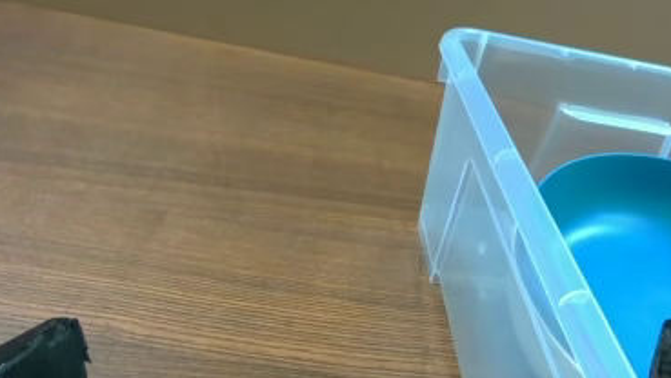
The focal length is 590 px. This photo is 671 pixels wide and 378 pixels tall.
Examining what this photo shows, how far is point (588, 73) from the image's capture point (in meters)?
0.376

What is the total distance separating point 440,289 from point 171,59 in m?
0.343

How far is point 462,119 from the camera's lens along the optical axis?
0.309 m

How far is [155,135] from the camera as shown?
0.449m

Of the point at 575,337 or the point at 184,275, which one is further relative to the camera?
the point at 184,275

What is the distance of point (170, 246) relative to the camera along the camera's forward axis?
357mm

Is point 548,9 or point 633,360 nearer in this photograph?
point 633,360

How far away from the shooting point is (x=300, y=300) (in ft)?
1.116

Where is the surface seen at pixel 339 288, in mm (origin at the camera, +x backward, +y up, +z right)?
(-353, -58, 3)

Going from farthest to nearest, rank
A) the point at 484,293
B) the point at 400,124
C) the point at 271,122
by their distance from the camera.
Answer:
the point at 400,124, the point at 271,122, the point at 484,293

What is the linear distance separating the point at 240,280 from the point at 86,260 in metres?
0.084

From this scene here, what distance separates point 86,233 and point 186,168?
0.292 feet

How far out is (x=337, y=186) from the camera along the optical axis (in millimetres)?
436

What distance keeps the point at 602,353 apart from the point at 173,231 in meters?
0.269

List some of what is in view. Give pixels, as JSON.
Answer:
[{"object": "container", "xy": [490, 220]}]

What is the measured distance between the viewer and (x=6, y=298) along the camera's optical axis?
1.003ft

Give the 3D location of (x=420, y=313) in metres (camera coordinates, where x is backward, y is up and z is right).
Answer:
(-0.348, -0.072, 0.050)

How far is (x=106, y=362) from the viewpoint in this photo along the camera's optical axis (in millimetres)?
287
